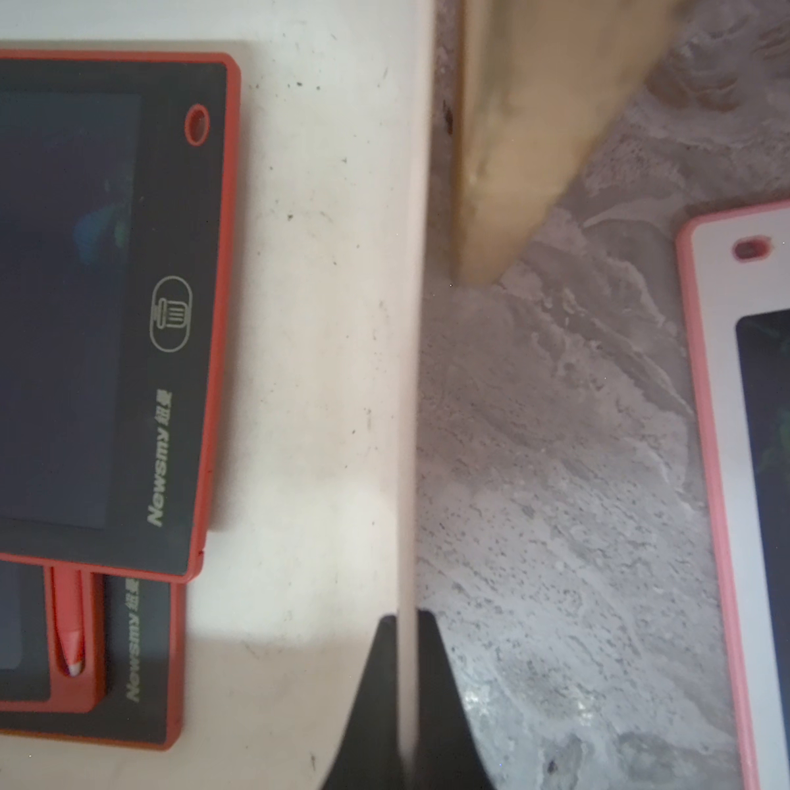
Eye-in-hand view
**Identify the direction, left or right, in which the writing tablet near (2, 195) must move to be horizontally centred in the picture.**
right

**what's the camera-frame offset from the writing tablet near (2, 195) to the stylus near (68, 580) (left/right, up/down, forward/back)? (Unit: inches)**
right 0.6, down 4.1 and forward 0.2

